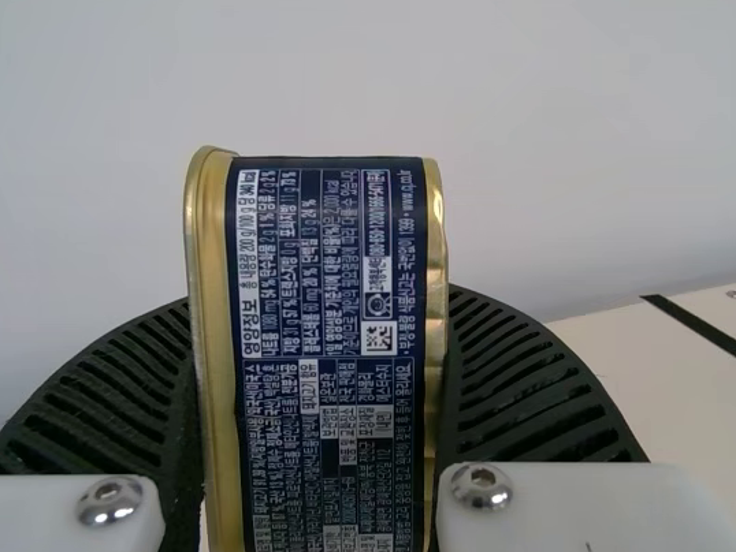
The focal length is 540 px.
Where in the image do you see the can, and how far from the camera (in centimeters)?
(326, 364), 9.9 centimeters

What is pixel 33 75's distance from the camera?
1.116ft

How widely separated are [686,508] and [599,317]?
0.489 meters

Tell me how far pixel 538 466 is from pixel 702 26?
1.844 feet

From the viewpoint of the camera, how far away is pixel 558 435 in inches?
3.34

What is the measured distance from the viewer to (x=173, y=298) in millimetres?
429

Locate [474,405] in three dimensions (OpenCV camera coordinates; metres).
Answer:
(0.018, 0.022, 0.090)

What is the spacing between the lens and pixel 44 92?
34.6cm

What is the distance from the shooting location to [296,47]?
15.52 inches

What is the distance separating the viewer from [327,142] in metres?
0.433

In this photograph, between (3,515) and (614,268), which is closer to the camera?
(3,515)

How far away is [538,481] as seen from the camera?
0.067 meters

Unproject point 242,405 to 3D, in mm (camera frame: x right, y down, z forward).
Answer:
(-23, 24, 100)

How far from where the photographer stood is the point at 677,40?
1.586 ft

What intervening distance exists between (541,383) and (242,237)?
59mm

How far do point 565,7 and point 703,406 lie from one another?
1.102 ft

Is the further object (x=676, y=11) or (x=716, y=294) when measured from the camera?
(x=716, y=294)

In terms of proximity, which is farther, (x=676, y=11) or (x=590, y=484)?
(x=676, y=11)
